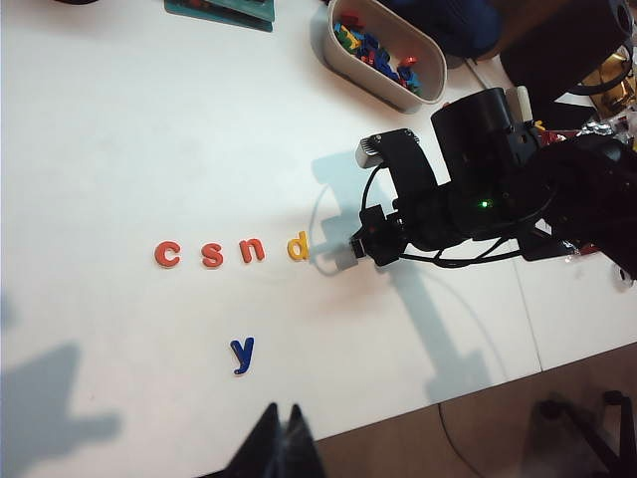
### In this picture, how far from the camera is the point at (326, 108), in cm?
~58.0 cm

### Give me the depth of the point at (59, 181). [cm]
~40.4 cm

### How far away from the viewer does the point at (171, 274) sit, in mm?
~430 mm

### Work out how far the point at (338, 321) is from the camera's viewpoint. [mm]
~507 mm

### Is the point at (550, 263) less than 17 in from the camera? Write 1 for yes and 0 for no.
0

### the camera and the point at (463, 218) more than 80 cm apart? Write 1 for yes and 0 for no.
0

